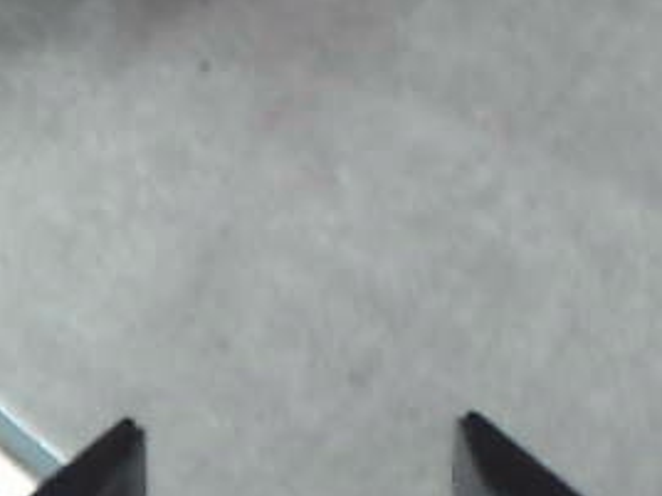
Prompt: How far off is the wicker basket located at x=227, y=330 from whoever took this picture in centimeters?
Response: I don't see any wicker basket in this image.

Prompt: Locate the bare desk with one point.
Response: x=473, y=215

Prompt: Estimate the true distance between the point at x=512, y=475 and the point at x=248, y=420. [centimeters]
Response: Looks like 27.1 centimetres.

